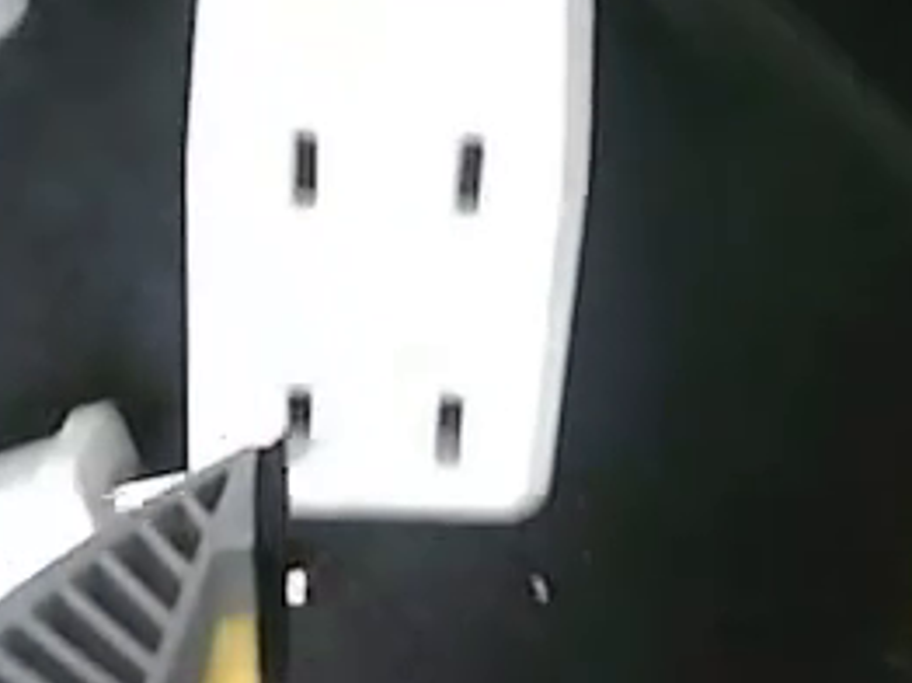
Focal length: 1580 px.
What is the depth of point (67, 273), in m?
0.142
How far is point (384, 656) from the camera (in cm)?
15.7
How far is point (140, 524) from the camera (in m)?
0.117
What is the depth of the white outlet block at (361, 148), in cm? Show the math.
Real size ~ 2.9 cm
Edges: (188, 143), (589, 156)
Size in pixels = sqrt((589 - 188)**2 + (156 - 143)**2) = 401 px
Distance from the camera = focal length * real size / size in pixels = 1580 * 2.9 / 401 = 11.4 cm
